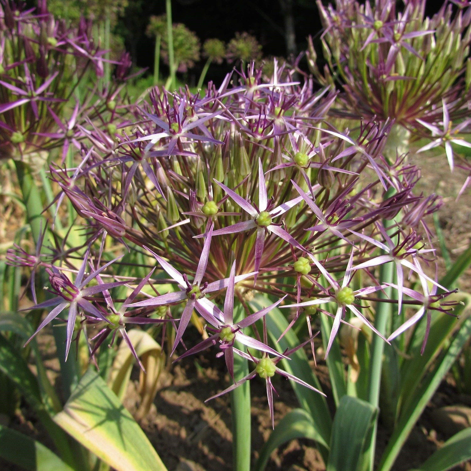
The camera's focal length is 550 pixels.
Question: Estimate the clump of flowers at pixel [241, 216]'s real width, not how big it looks in the image. Report lengths in centimeters. Roughly is fine.
Answer: 18 cm.

Question: Let me check the distance from the green seed pod at pixel [200, 182] to the long green leaf at pixel [299, 371]. Report lengths in centimeters. Roughly is fine.
Answer: 13 cm.

Question: Could you check which is nearer to the camera, the long green leaf at pixel [299, 371] or the narrow pointed petal at pixel [229, 297]?
Answer: The narrow pointed petal.

Question: In this picture, how far from the camera is the clump of flowers at pixel [241, 216]? Report lengths in centimeters. Roughly is fine.
Answer: 22 cm.

